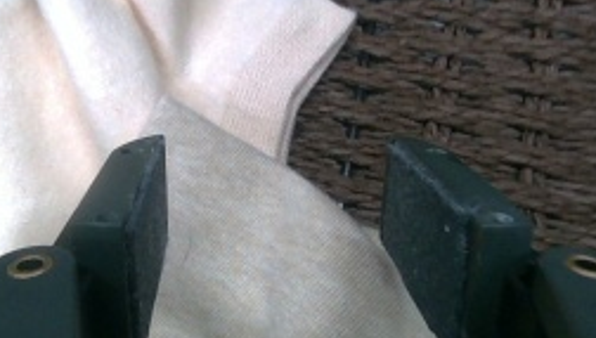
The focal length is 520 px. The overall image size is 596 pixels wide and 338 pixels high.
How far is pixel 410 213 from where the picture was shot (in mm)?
93

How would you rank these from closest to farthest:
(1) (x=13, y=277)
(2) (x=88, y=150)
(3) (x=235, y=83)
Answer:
(1) (x=13, y=277), (2) (x=88, y=150), (3) (x=235, y=83)

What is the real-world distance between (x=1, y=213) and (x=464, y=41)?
13.1 centimetres

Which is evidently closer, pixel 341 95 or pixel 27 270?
pixel 27 270

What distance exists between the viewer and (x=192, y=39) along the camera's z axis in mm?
144

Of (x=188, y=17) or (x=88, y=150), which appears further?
(x=188, y=17)

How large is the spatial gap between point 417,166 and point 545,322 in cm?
3.3

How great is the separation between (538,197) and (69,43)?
0.421 ft

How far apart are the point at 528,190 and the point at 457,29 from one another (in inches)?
1.98

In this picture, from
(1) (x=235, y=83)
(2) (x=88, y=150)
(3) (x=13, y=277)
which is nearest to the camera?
(3) (x=13, y=277)

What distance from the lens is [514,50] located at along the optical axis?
0.508 ft

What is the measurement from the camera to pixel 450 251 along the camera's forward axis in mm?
79

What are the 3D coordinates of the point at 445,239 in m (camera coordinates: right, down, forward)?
(0.022, 0.011, 0.080)

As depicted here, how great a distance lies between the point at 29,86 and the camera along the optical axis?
123 mm

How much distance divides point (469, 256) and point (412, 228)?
1.8 centimetres

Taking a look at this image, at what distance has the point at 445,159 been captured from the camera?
0.310 ft

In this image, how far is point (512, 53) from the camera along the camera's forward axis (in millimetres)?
155

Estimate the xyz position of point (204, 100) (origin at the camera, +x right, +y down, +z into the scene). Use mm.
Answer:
(-26, -19, 139)

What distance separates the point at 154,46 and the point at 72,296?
9.4 cm

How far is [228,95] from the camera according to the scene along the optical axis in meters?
0.14

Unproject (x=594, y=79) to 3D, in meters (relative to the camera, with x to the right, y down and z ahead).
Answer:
(0.082, -0.025, 0.153)

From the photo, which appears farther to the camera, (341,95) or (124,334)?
(341,95)

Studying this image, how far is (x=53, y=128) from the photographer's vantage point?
0.12m
